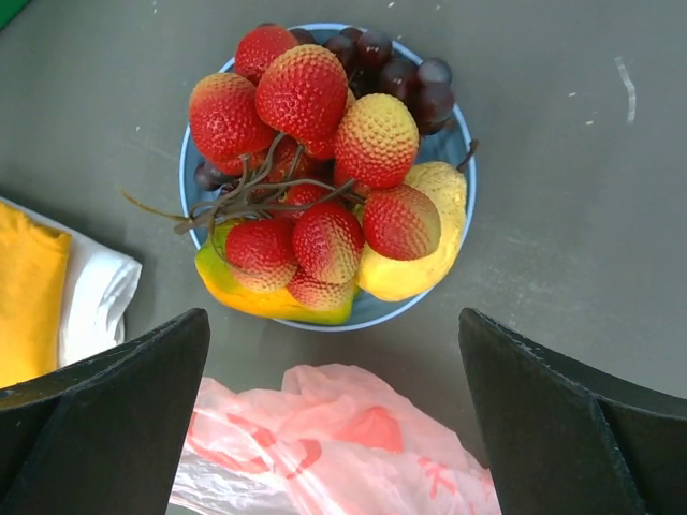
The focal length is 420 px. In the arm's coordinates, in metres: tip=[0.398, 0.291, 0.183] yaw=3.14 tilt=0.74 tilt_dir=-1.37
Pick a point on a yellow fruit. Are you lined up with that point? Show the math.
Yellow fruit: pixel (392, 279)
Spot straight below the gripper: (364, 272)
Error right in the image ~ 0.016 m
Error up in the image ~ -0.003 m
Image right, in the arm's axes = (cos(yaw), sin(yaw)) = (cos(3.14), sin(3.14)) = (-1.000, 0.002)
Image up, in the arm's axes = (-sin(yaw), cos(yaw)) = (-0.002, -1.000)
Move = error right * image right + error up * image up = 0.016 * (-1.000, 0.002) + (-0.003) * (-0.002, -1.000) = (-0.016, 0.003) m
Target = tip + move = (0.398, 0.291) + (-0.016, 0.003) = (0.382, 0.294) m
Distance to move = sqrt((-0.016)**2 + 0.003**2) = 0.016 m
Lined up (within 0.02 m)? 0.016 < 0.02, so yes
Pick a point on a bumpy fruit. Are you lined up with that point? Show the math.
Bumpy fruit: pixel (378, 138)
Spot straight below the gripper: (364, 272)
Error right in the image ~ 0.012 m
Error up in the image ~ 0.066 m
Image right, in the arm's axes = (cos(yaw), sin(yaw)) = (cos(3.14), sin(3.14)) = (-1.000, 0.002)
Image up, in the arm's axes = (-sin(yaw), cos(yaw)) = (-0.002, -1.000)
Move = error right * image right + error up * image up = 0.012 * (-1.000, 0.002) + 0.066 * (-0.002, -1.000) = (-0.012, -0.066) m
Target = tip + move = (0.398, 0.291) + (-0.012, -0.066) = (0.386, 0.225) m
Distance to move = sqrt((-0.012)**2 + (-0.066)**2) = 0.067 m
Lined up (within 0.02 m)? 0.067 >= 0.02, so no
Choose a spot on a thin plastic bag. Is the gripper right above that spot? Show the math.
Thin plastic bag: pixel (335, 444)
Spot straight below the gripper: (364, 272)
Error right in the image ~ -0.009 m
Error up in the image ~ -0.084 m
Image right, in the arm's axes = (cos(yaw), sin(yaw)) = (cos(3.14), sin(3.14)) = (-1.000, 0.002)
Image up, in the arm's axes = (-sin(yaw), cos(yaw)) = (-0.002, -1.000)
Move = error right * image right + error up * image up = -0.009 * (-1.000, 0.002) + (-0.084) * (-0.002, -1.000) = (0.009, 0.084) m
Target = tip + move = (0.398, 0.291) + (0.009, 0.084) = (0.407, 0.375) m
Distance to move = sqrt(0.009**2 + 0.084**2) = 0.084 m
Lined up (within 0.02 m)? 0.084 >= 0.02, so no
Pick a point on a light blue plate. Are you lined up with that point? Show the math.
Light blue plate: pixel (449, 145)
Spot straight below the gripper: (364, 272)
Error right in the image ~ 0.048 m
Error up in the image ~ 0.076 m
Image right, in the arm's axes = (cos(yaw), sin(yaw)) = (cos(3.14), sin(3.14)) = (-1.000, 0.002)
Image up, in the arm's axes = (-sin(yaw), cos(yaw)) = (-0.002, -1.000)
Move = error right * image right + error up * image up = 0.048 * (-1.000, 0.002) + 0.076 * (-0.002, -1.000) = (-0.048, -0.076) m
Target = tip + move = (0.398, 0.291) + (-0.048, -0.076) = (0.350, 0.215) m
Distance to move = sqrt((-0.048)**2 + (-0.076)**2) = 0.090 m
Lined up (within 0.02 m)? 0.090 >= 0.02, so no
